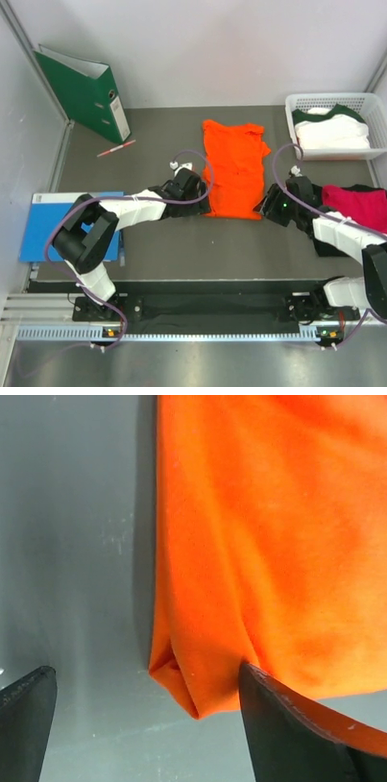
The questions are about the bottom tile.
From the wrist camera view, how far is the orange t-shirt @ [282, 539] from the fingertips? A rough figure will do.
approximately 3 inches
